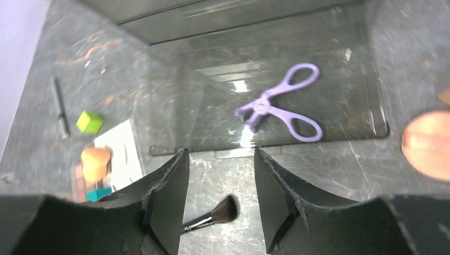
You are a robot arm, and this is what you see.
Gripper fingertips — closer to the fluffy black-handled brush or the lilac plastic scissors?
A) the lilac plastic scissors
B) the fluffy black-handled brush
A
